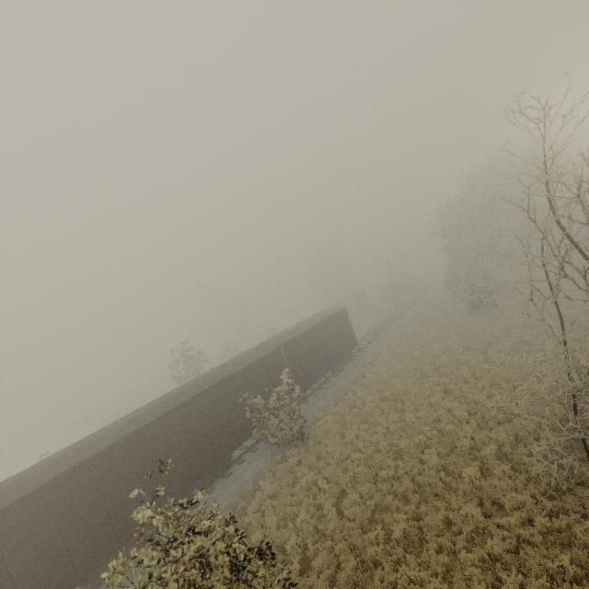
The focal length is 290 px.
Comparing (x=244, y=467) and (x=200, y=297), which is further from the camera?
(x=200, y=297)

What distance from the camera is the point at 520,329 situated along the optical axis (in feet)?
69.7

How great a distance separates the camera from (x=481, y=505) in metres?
9.82

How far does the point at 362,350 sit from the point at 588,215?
76.1ft

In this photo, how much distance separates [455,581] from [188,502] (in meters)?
7.39

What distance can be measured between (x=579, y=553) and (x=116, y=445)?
48.1ft

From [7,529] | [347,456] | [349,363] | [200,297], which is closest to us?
[7,529]

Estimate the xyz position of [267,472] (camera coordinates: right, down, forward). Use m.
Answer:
(-1.33, 8.73, 14.43)

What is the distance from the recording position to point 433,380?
18500 mm

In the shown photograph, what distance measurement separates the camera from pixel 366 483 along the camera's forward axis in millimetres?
12258

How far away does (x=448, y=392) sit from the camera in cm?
1727

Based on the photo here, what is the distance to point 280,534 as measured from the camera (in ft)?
36.5

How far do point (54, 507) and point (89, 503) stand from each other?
1048mm

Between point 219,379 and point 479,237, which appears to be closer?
point 219,379

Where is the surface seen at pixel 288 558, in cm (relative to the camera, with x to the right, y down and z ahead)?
(-20, 897, 1002)

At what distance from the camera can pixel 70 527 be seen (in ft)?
33.3

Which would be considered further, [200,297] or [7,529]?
[200,297]

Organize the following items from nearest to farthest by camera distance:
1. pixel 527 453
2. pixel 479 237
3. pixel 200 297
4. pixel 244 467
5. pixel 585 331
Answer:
pixel 527 453 → pixel 244 467 → pixel 585 331 → pixel 479 237 → pixel 200 297

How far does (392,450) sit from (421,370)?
7.89m

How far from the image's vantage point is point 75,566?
10.0 metres
